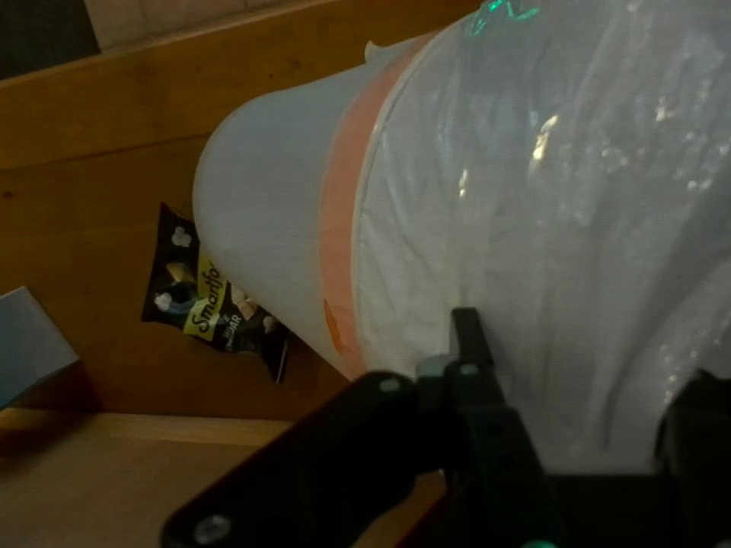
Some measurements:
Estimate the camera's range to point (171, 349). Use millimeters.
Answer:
644 mm.
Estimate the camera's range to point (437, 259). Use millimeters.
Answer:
173 mm.
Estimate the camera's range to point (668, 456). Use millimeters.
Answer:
88 mm.
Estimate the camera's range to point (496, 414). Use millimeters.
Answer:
102 mm.
